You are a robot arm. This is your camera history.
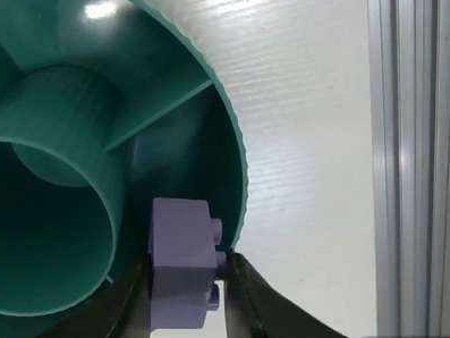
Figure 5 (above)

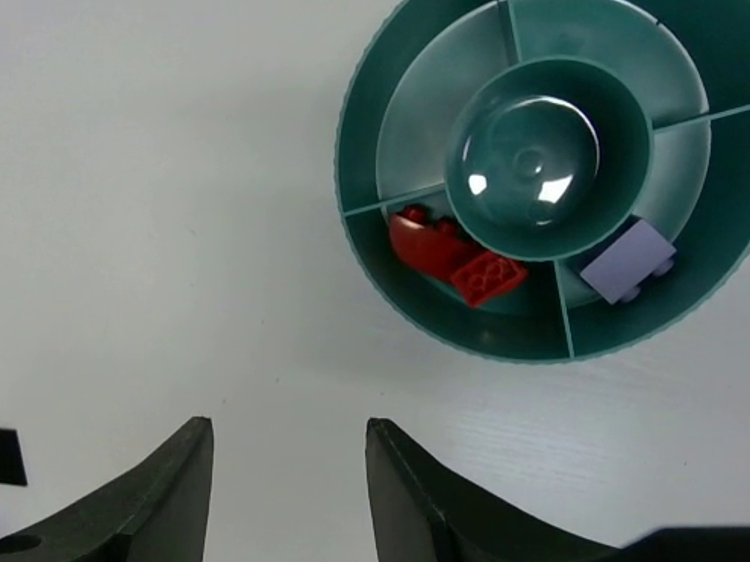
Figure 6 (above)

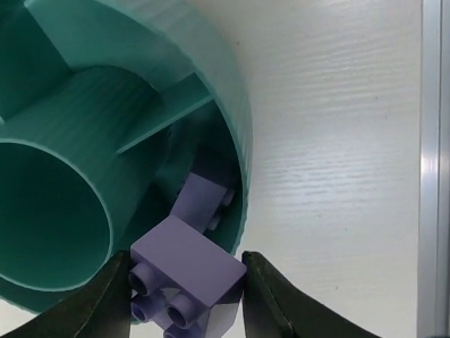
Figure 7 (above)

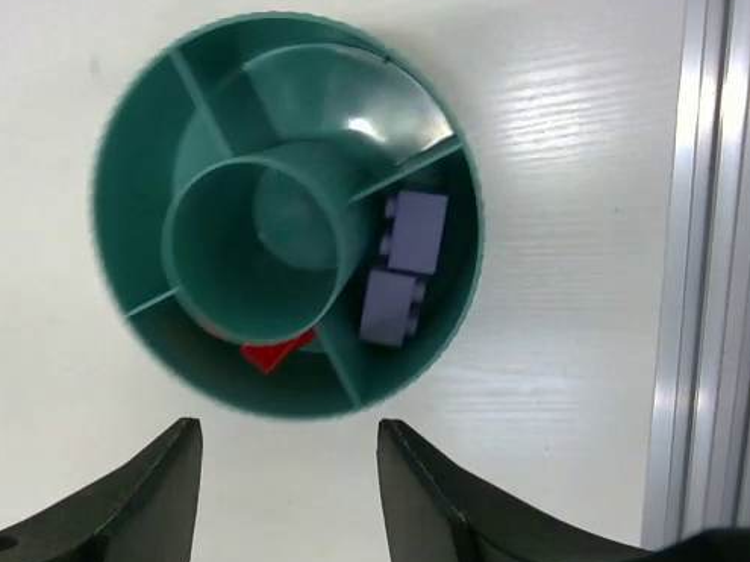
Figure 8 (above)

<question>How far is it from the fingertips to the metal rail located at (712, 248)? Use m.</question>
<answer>0.249 m.</answer>
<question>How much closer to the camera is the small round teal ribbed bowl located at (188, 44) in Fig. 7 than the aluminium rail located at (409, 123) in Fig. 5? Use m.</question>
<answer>0.120 m.</answer>
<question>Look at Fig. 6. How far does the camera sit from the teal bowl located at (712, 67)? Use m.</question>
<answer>0.223 m.</answer>
